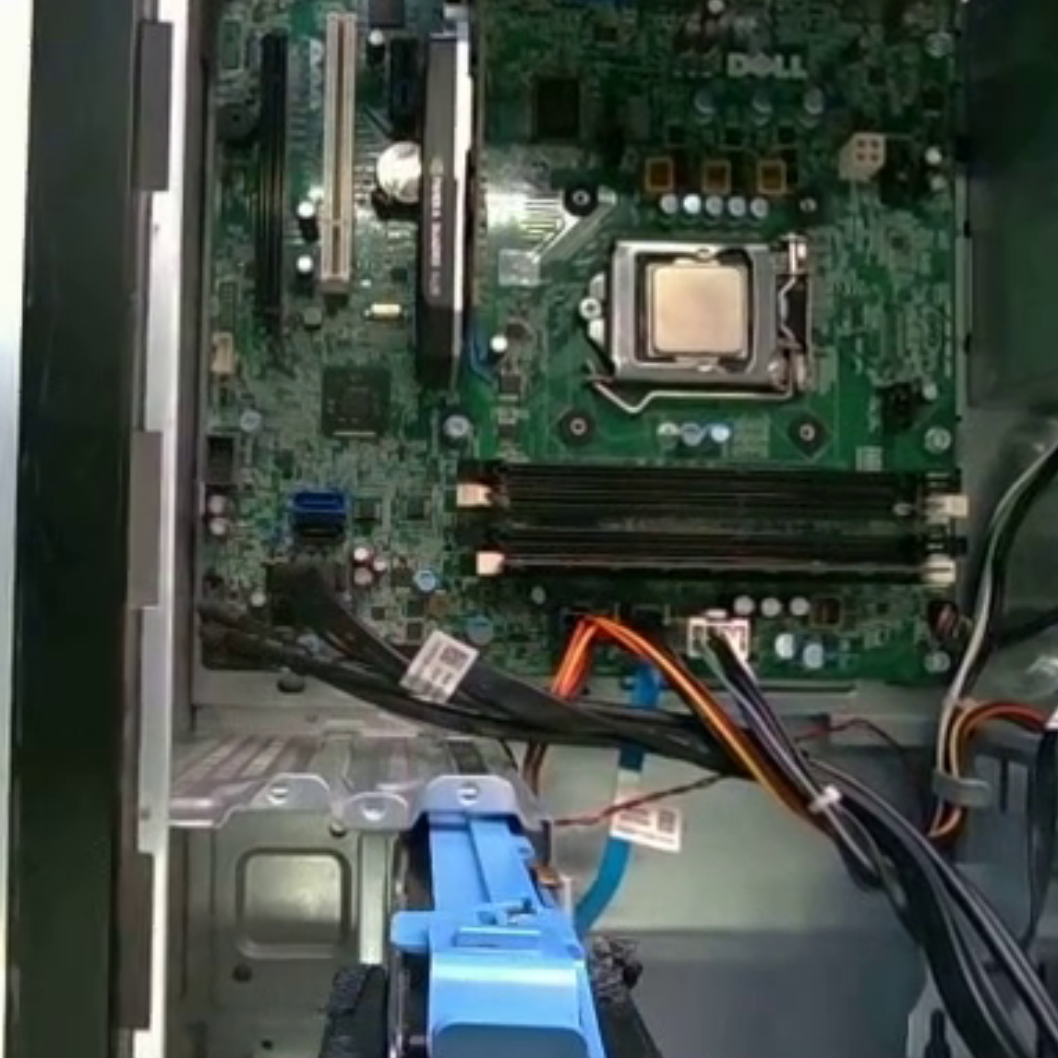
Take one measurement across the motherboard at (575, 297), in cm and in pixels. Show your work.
Actual size ≈ 24.3 cm
Opposite edges: (210, 287), (958, 309)
Apparent size = √((958 - 210)² + (309 - 287)²) = 748 px
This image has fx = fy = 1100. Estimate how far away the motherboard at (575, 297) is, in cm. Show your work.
Distance from the camera = focal length × actual size / apparent size = 1100 × 24.3 / 748 = 35.7 cm
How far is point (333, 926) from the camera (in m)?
0.36
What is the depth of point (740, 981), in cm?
36.7
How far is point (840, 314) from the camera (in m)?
0.36
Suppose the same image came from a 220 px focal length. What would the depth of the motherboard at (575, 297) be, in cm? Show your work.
Distance from the camera = focal length × actual size / apparent size = 220 × 24.3 / 748 = 7.1 cm
